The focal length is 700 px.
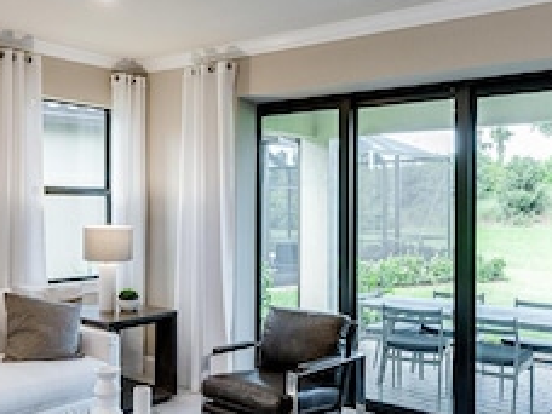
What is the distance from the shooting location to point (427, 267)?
180 inches

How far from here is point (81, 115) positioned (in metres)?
5.43

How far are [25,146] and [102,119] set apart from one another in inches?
38.2

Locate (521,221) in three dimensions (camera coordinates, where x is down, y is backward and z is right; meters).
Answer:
(0.11, -4.22, 1.42)

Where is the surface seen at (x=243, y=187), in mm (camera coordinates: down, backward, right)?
(-123, -5205, -259)

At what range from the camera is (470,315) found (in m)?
4.36

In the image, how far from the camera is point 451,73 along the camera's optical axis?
429 cm

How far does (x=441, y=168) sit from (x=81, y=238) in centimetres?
272

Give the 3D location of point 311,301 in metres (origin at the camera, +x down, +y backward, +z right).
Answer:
(0.72, -5.13, 0.25)

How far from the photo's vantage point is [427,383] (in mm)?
4574

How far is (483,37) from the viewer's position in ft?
13.4

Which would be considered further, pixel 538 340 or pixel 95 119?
pixel 95 119

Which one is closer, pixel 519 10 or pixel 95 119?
pixel 519 10

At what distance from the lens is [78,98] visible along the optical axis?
530 cm

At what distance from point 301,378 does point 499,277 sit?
1.39m

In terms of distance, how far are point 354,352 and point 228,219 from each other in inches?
56.5

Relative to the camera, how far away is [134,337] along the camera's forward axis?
17.9ft

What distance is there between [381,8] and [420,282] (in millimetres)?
1712

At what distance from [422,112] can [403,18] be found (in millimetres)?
629

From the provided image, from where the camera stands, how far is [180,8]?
422cm

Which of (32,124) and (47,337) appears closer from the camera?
(47,337)
